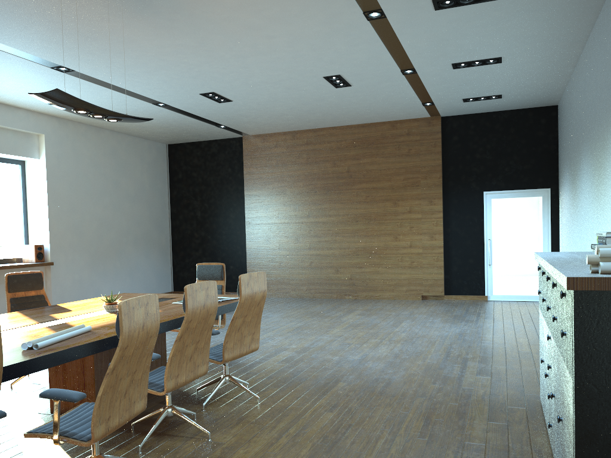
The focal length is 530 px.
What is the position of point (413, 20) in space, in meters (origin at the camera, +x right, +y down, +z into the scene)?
(1.17, -2.52, 5.72)

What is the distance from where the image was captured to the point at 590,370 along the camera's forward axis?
7.23 ft

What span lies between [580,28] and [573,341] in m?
5.29

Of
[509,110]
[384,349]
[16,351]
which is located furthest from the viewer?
[509,110]

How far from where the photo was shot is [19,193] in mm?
9596

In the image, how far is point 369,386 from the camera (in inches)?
194

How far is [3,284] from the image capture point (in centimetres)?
882

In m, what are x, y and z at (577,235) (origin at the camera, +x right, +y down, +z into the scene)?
(3.92, -0.26, 7.62)

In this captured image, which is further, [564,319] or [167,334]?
[167,334]

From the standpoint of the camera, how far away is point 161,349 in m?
5.09

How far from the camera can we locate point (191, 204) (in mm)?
12779

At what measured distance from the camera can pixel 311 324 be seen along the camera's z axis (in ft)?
27.5

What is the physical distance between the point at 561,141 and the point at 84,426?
927 centimetres

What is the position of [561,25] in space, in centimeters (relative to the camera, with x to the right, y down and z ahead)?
(289, -258, 598)

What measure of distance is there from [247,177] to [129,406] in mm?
9468

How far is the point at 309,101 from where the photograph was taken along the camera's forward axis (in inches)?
358

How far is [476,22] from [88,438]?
556cm

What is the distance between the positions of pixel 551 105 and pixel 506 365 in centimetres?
643

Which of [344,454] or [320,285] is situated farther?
[320,285]

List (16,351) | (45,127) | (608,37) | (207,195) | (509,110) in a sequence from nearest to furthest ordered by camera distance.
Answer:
(16,351), (608,37), (45,127), (509,110), (207,195)

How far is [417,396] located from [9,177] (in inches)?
326

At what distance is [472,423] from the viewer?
393 centimetres

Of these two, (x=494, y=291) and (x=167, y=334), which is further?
(x=494, y=291)
